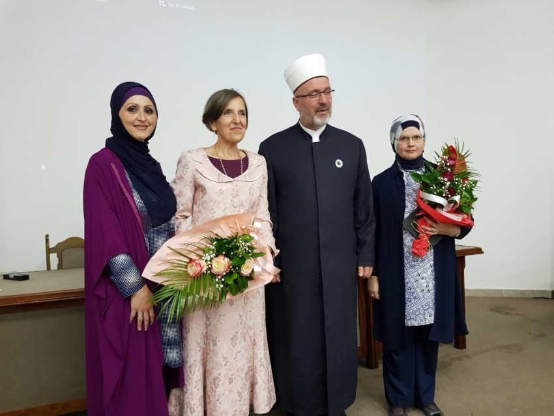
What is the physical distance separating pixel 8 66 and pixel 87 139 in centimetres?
84

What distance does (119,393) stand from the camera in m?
1.48

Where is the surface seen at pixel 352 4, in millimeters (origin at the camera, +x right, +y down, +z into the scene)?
(918, -2455, 4766)

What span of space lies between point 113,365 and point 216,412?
0.51m

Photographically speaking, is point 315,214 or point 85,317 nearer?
point 85,317

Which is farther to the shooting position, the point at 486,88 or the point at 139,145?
the point at 486,88

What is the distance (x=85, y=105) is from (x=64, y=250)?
4.37 ft

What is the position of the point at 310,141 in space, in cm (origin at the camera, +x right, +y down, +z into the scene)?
(18, -35, 206)

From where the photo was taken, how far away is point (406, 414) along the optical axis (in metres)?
2.19

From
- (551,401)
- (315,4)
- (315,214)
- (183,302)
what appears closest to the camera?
(183,302)

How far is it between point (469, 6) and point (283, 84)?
9.13 ft

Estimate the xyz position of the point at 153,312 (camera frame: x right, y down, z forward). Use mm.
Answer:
(-487, 410, 1556)

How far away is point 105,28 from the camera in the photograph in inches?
140

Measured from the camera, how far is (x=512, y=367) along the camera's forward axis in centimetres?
289

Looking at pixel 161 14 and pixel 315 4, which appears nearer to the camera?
pixel 161 14

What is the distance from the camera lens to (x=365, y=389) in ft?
8.50

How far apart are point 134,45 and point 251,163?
8.30ft

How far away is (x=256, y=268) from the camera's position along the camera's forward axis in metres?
1.60

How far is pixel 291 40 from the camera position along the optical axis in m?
4.40

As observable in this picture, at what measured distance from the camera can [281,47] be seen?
434 cm

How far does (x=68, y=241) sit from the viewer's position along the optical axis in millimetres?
3199

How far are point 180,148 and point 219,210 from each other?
2.41 m

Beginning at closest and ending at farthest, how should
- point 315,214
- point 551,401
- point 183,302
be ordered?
point 183,302 < point 315,214 < point 551,401
